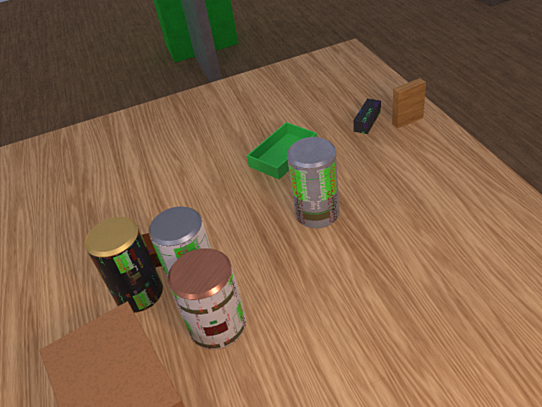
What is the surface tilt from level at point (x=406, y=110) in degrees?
90
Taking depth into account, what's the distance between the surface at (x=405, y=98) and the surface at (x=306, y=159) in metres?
0.284
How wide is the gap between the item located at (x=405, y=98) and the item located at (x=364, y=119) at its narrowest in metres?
0.031
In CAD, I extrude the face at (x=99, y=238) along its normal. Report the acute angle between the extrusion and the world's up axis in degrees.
0
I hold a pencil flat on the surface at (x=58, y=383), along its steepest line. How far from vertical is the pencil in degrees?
90
